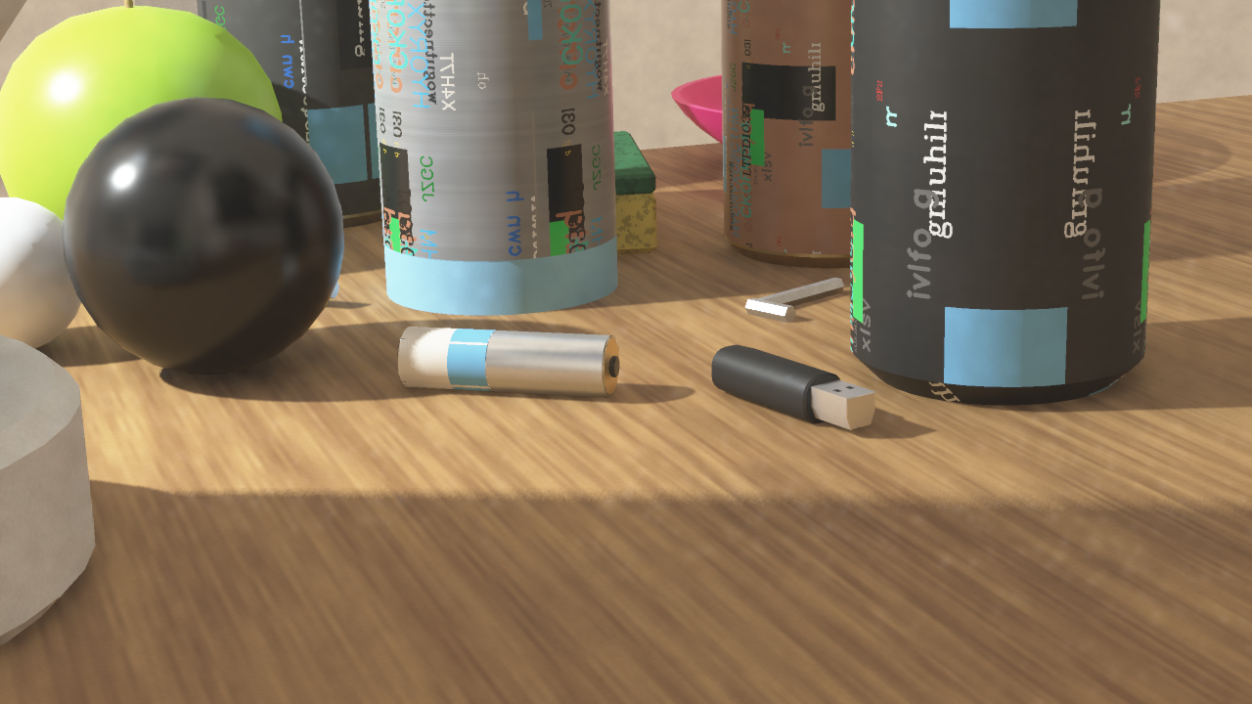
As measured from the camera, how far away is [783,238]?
1.889ft

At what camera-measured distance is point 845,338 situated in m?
0.50

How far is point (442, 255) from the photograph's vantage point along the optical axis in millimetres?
533

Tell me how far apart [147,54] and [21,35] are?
3448 mm

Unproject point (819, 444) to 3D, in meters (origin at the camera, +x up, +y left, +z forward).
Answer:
(-0.020, -0.041, 0.419)

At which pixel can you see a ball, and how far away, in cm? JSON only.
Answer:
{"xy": [203, 235], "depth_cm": 44.8}

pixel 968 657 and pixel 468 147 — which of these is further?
pixel 468 147

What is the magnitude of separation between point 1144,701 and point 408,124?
0.29m

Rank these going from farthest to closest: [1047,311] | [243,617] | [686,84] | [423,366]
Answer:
[686,84]
[423,366]
[1047,311]
[243,617]

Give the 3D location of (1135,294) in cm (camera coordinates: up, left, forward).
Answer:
(1.3, -11.4, 44.3)

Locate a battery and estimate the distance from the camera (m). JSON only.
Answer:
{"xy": [509, 361], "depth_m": 0.455}

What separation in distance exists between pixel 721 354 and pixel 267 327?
0.11 metres

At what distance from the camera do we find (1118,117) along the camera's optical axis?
1.397 ft

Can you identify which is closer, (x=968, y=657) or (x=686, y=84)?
(x=968, y=657)

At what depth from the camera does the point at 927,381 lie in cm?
44.2

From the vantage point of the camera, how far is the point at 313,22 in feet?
2.06

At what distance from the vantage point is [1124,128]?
428 mm

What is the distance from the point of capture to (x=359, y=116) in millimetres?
644

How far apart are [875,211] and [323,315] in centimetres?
17.0
